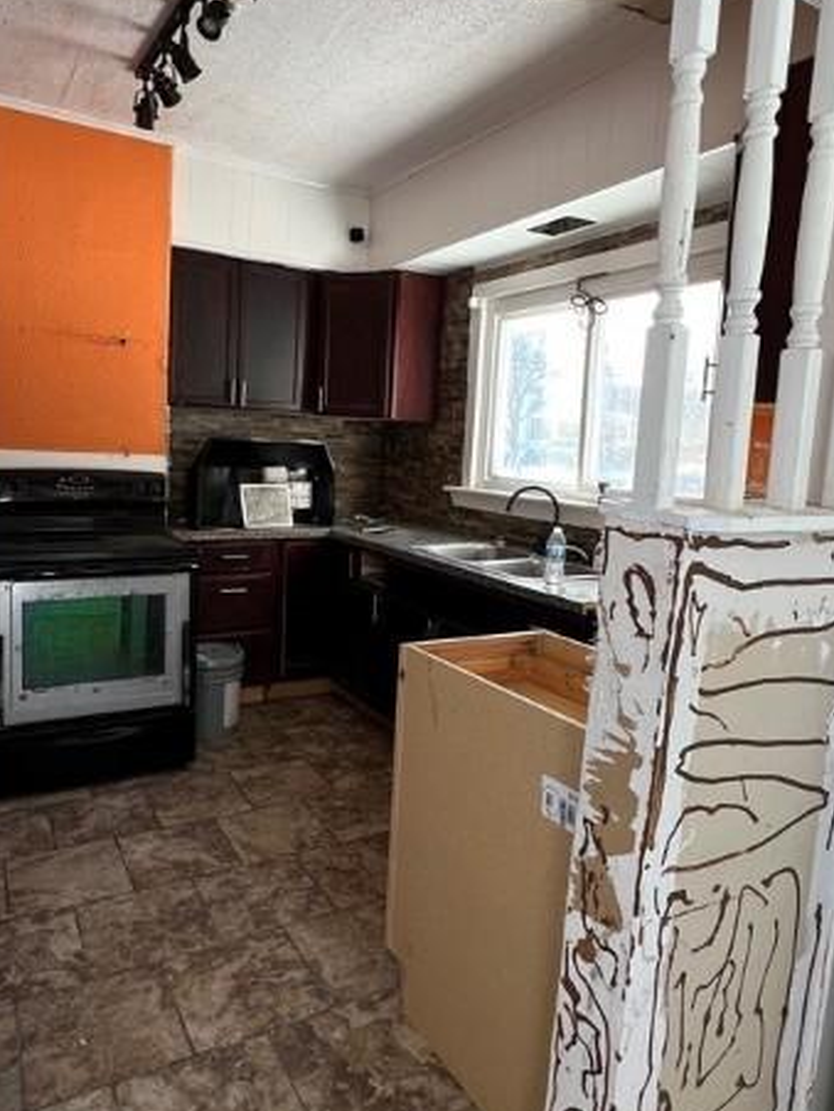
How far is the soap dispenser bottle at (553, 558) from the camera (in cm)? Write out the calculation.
Edges: (558, 523), (551, 586)
Real span ≈ 25.4 cm
Apparent span = √((558 - 551)² + (586 - 523)²) = 63 px
Focal length ≈ 750 px
Distance from the camera = focal length × real span / apparent span = 750 × 25.4 / 63 = 302.4 cm
